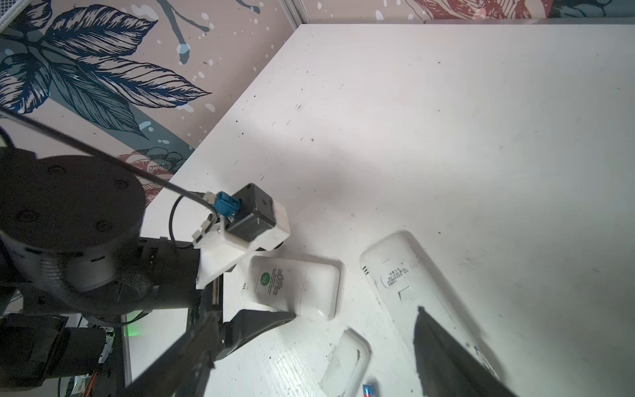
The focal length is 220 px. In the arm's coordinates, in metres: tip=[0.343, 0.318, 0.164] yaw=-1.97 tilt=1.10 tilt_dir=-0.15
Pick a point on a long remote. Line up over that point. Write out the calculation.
Long remote: at (405, 282)
Going straight down, the gripper lands at: (384, 336)
Offset right in the image ≈ 0.030 m
Offset up in the image ≈ 0.039 m
Image right, in the arm's axes = (cos(yaw), sin(yaw)) = (cos(-1.97), sin(-1.97)) = (-0.389, -0.921)
Image up, in the arm's axes = (-sin(yaw), cos(yaw)) = (0.921, -0.389)
Move = offset right × image right + offset up × image up = 0.030 × (-0.389, -0.921) + 0.039 × (0.921, -0.389) = (0.024, -0.043) m
New position = tip + move = (0.343, 0.318) + (0.024, -0.043) = (0.367, 0.275) m
Distance to move = √(0.024² + (-0.043)²) = 0.049 m
Lined up already (within 0.02 m)? 0.049 ≥ 0.02, so no
